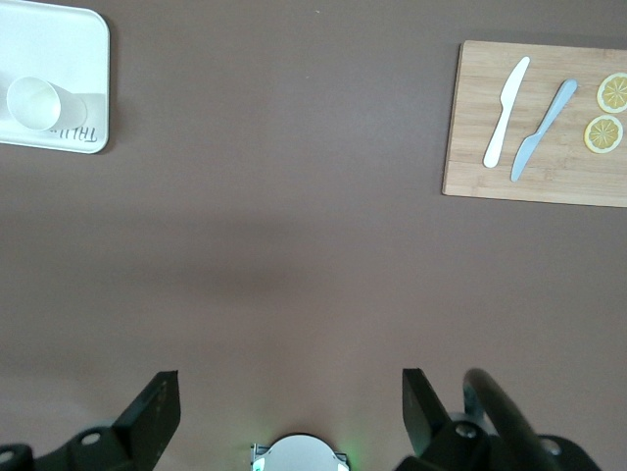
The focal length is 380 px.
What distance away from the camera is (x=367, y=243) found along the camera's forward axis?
65.7 cm

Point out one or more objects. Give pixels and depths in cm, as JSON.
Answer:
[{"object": "tray", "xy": [69, 40], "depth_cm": 59.7}]

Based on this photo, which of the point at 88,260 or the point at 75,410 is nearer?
the point at 88,260

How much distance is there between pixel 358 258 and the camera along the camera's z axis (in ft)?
2.173

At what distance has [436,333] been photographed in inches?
27.04

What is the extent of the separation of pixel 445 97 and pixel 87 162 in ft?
1.983

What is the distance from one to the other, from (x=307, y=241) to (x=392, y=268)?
156 millimetres

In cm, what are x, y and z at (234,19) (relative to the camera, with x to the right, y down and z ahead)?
(-12.7, -34.1, 59.0)

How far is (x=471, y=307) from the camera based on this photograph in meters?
0.676

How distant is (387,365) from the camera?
702 mm

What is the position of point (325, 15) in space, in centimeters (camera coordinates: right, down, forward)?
(1.6, -34.5, 58.6)

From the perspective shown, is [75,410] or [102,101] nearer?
[102,101]

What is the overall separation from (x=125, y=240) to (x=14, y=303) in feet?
0.829

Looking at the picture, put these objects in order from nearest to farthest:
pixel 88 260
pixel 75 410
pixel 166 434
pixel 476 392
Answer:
pixel 476 392, pixel 166 434, pixel 88 260, pixel 75 410

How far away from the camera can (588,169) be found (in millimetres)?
617

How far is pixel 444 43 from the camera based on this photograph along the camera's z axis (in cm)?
59.1

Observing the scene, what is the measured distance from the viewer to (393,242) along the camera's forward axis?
0.656 metres

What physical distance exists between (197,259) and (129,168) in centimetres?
19.1
